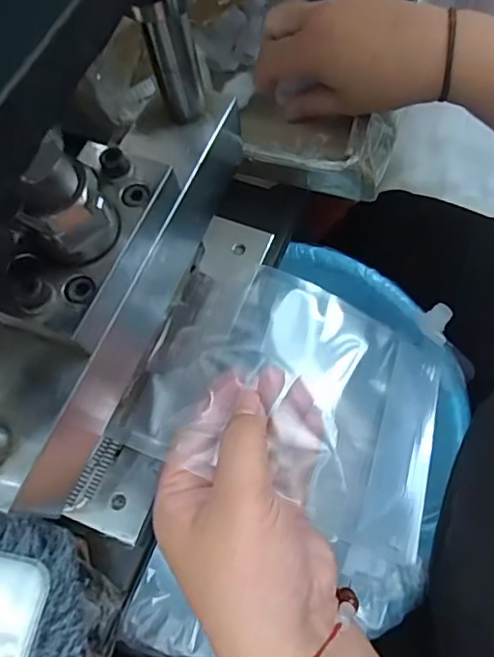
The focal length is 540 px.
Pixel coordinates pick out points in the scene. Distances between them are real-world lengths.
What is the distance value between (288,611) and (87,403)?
141 millimetres

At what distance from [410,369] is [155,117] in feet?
1.218

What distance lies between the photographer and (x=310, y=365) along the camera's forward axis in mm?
317

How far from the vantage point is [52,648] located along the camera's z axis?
0.311 m

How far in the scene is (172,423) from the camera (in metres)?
0.303

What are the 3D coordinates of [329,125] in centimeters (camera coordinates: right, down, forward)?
(6.5, -15.9, 40.8)

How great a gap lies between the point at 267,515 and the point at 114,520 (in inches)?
4.72

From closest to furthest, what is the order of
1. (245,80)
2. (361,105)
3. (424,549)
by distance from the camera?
(361,105), (245,80), (424,549)

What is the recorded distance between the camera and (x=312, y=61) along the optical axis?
345 millimetres

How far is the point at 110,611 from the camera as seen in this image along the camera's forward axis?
0.334 m

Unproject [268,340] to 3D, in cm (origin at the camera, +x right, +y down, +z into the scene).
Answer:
(1.3, 0.6, 31.7)

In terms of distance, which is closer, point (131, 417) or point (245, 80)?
point (131, 417)

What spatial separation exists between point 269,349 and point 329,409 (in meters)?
0.048

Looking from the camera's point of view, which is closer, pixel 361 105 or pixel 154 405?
pixel 154 405

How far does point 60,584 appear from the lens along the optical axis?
12.54 inches

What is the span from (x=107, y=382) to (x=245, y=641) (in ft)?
0.456

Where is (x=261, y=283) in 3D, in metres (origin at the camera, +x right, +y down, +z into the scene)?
(0.010, -0.028, 0.326)

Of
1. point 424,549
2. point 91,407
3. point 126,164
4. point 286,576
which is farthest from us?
point 424,549

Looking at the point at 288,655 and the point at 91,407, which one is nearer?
the point at 288,655

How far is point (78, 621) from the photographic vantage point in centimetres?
31.5

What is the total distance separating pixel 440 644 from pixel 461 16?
447mm

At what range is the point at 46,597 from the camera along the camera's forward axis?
31.8 centimetres

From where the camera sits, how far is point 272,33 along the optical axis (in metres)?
0.378
